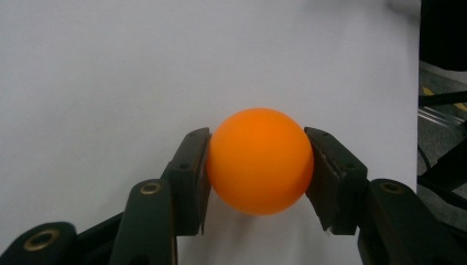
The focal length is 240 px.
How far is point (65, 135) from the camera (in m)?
0.125
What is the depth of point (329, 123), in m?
0.158
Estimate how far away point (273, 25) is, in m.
0.202
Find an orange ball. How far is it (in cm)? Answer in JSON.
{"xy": [260, 163], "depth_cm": 6.6}
